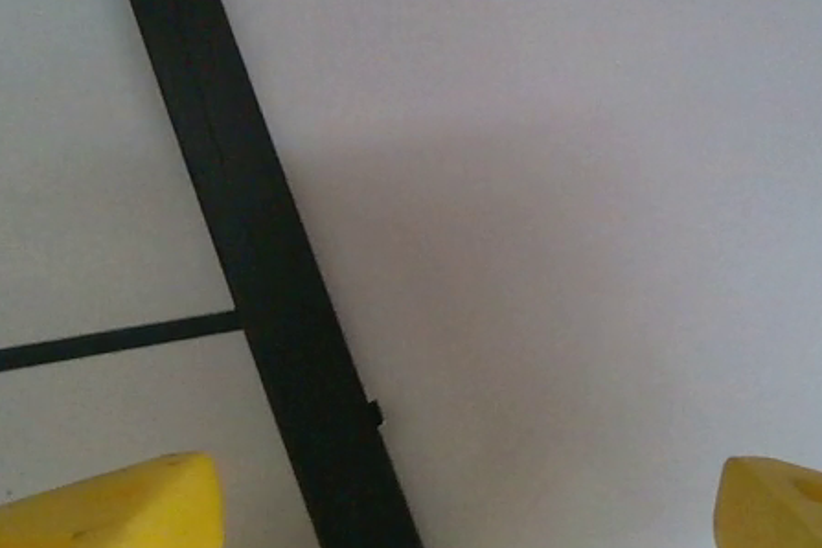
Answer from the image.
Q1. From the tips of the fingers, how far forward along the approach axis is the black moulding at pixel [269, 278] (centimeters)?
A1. 5

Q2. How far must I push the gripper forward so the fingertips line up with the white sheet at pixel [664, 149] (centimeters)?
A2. 8

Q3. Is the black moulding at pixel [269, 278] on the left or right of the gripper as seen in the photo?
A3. left

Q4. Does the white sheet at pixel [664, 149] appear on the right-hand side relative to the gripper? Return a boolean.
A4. true

